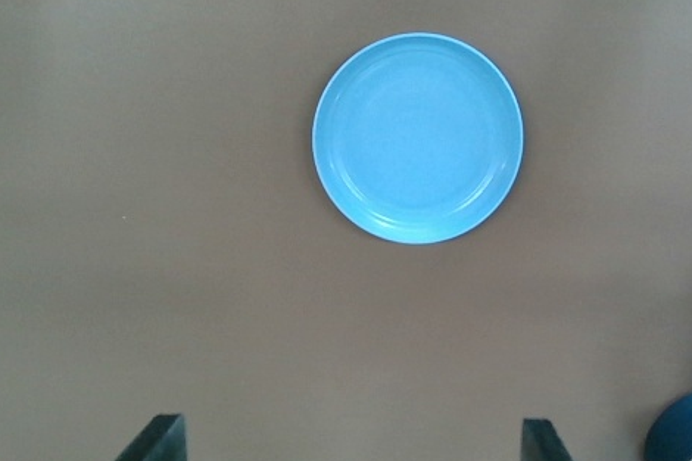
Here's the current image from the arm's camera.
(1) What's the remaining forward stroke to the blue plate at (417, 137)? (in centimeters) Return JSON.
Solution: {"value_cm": 40}
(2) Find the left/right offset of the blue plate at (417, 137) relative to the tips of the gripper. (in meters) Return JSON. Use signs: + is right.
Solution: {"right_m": 0.03}
